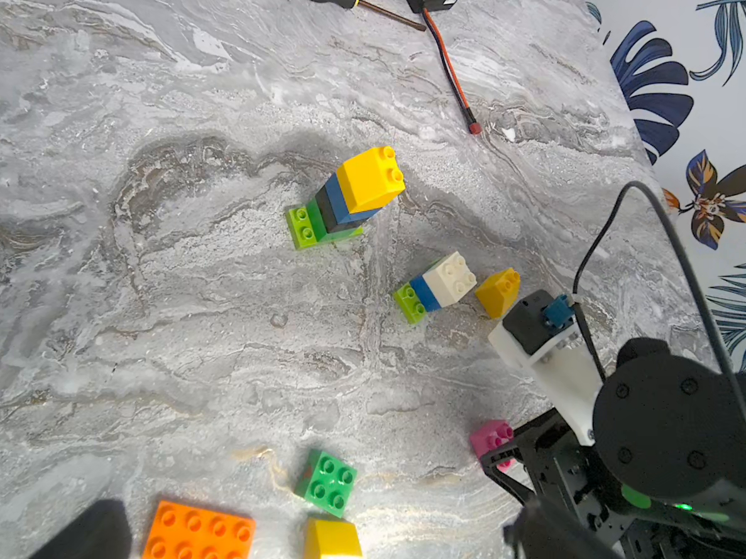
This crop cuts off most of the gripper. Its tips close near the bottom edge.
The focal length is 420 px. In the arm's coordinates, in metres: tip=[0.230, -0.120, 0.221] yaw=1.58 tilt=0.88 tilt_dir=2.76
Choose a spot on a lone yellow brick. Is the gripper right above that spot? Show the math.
Lone yellow brick: at (497, 293)
Where the gripper would land: (192, 466)
Offset right in the picture ≈ 0.266 m
Offset up in the picture ≈ 0.141 m
Picture right, in the arm's axes = (cos(yaw), sin(yaw)) = (cos(1.58), sin(1.58)) = (-0.009, 1.000)
Picture up, in the arm's axes = (-sin(yaw), cos(yaw)) = (-1.000, -0.009)
Move = offset right · picture right + offset up · picture up = 0.266 · (-0.009, 1.000) + 0.141 · (-1.000, -0.009) = (-0.143, 0.265) m
Goal = tip + move = (0.230, -0.120) + (-0.143, 0.265) = (0.087, 0.145) m
Length of the move = √((-0.143)² + 0.265²) = 0.301 m
Lined up (within 0.02 m)? 0.301 ≥ 0.02, so no
